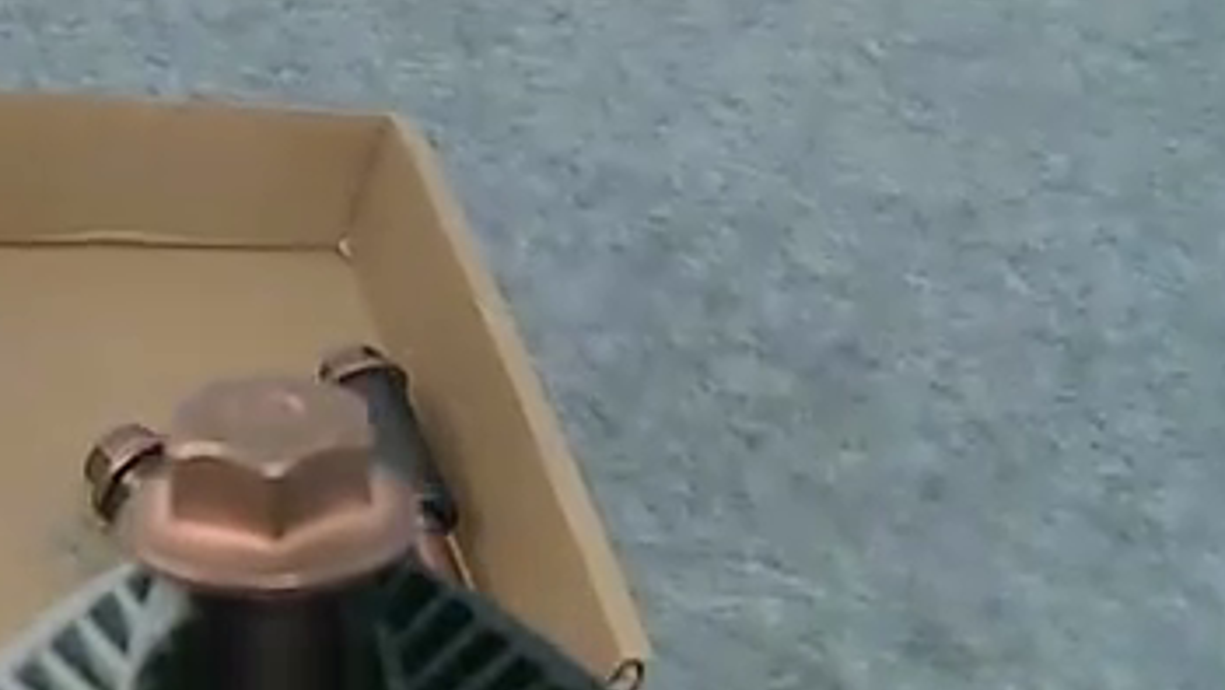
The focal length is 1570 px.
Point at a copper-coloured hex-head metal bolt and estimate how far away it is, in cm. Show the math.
Position in the image: (131, 446)
Edges: (89, 504), (145, 427)
Size in the image = √((145 − 89)² + (504 − 427)²) = 95 px
Real size ≈ 1.7 cm
Depth = focal length × real size / size in the image = 1570 × 1.7 / 95 = 28.1 cm
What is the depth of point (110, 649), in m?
0.104
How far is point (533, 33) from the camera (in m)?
0.485
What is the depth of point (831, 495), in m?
0.353
